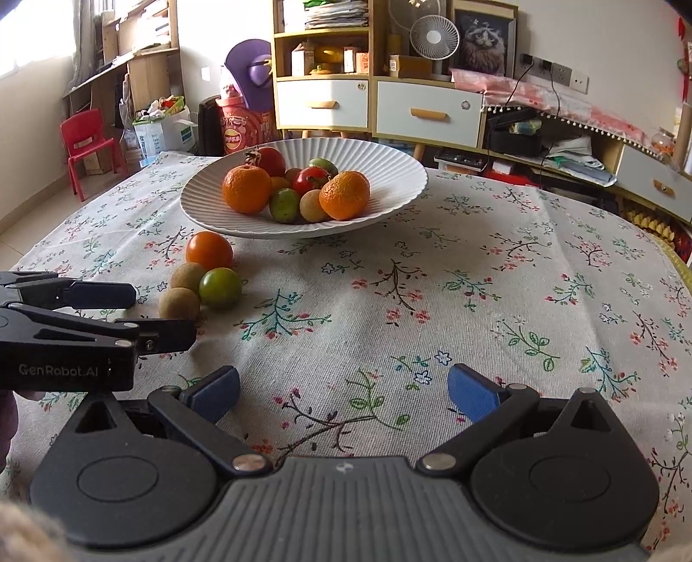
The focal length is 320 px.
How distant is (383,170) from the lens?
0.29m

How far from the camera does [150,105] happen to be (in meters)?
1.31

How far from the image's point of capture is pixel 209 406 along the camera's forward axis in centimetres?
9.2

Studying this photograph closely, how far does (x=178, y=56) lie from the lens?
4.139ft

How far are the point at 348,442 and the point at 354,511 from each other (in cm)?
8.9

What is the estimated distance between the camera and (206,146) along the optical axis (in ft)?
4.09

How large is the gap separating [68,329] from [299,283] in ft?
0.47

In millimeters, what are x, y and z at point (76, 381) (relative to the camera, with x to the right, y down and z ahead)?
(-97, 32, 84)

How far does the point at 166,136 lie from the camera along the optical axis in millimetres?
1272

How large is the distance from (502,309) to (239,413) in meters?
0.16

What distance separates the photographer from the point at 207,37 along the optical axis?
3.801 ft

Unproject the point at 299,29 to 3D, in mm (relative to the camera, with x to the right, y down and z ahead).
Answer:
(-156, -959, 866)

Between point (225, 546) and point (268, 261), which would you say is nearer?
point (225, 546)

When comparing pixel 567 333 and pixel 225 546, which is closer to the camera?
pixel 225 546

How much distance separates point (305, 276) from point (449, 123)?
98.5cm

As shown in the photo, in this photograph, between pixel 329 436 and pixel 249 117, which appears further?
pixel 249 117

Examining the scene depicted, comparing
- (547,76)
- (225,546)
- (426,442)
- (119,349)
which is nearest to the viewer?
(225,546)

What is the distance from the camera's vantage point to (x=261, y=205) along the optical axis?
0.797ft

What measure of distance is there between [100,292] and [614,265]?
419 millimetres

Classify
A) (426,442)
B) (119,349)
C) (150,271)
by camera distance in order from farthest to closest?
(150,271)
(426,442)
(119,349)

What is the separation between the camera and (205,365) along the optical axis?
0.16 m

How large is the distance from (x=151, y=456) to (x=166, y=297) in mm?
142

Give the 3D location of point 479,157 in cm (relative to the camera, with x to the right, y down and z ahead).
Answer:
(49.3, -49.4, 101.4)
